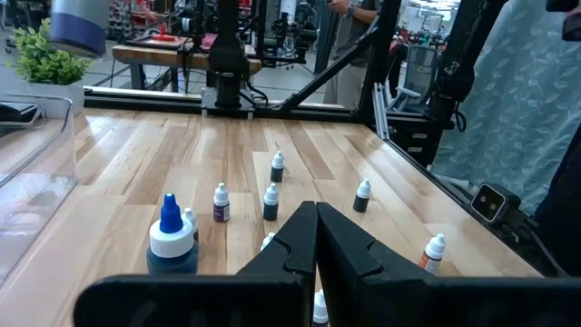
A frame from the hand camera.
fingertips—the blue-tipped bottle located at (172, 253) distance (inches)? 5.0 inches
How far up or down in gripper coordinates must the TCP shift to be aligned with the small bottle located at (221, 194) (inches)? 3.7 inches down
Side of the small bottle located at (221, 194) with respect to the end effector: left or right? left
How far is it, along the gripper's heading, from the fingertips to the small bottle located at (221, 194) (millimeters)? 218 millimeters
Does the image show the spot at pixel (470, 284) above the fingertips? no
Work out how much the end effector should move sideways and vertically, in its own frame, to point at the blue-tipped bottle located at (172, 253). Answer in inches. 3.5 inches left; 2.5 inches down
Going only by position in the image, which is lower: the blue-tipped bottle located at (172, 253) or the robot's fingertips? the blue-tipped bottle located at (172, 253)
